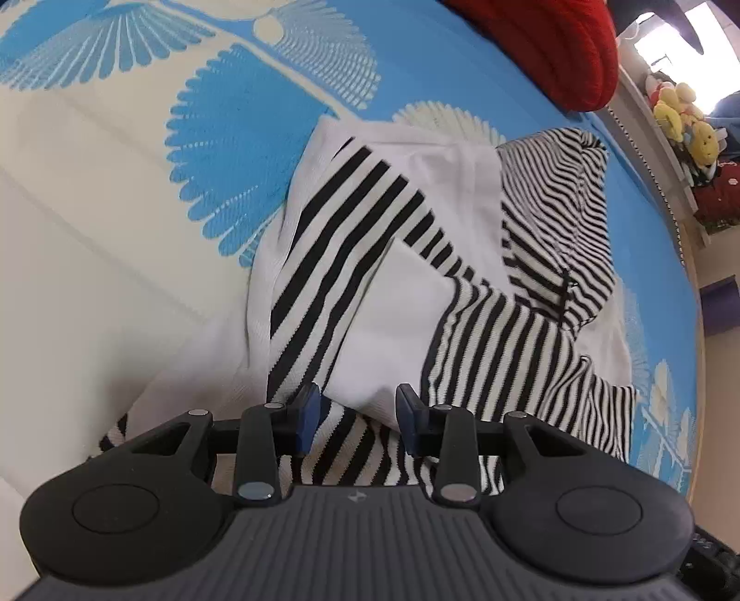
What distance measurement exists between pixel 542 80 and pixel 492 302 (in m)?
0.544

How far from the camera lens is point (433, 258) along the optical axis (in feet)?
0.770

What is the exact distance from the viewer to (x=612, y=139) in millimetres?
619

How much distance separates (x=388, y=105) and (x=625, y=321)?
0.444 metres

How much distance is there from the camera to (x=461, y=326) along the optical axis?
21.6cm

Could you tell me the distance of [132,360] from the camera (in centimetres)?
14.8

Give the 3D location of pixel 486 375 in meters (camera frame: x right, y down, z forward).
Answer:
(0.082, 0.045, 0.212)

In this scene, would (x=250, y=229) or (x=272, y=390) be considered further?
(x=250, y=229)

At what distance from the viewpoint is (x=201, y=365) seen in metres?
0.164

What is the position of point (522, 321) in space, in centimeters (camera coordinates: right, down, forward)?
(11.2, 1.0, 22.0)

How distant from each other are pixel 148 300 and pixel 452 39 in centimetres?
51.1

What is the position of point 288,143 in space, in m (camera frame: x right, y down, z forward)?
(-0.050, -0.114, 0.217)

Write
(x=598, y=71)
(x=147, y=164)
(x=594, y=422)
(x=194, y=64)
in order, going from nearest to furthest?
(x=147, y=164) → (x=194, y=64) → (x=594, y=422) → (x=598, y=71)

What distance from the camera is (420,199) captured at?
21.7cm

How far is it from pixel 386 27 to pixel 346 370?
1.296 feet

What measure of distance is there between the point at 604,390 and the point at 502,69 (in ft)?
1.632

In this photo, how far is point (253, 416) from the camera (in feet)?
0.303

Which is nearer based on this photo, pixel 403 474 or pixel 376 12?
pixel 403 474

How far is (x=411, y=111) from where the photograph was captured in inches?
11.20

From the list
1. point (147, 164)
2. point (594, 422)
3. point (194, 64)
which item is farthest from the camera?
point (594, 422)

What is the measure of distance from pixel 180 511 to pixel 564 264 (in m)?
0.340

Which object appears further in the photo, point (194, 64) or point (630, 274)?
point (630, 274)

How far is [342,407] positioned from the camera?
0.180 metres
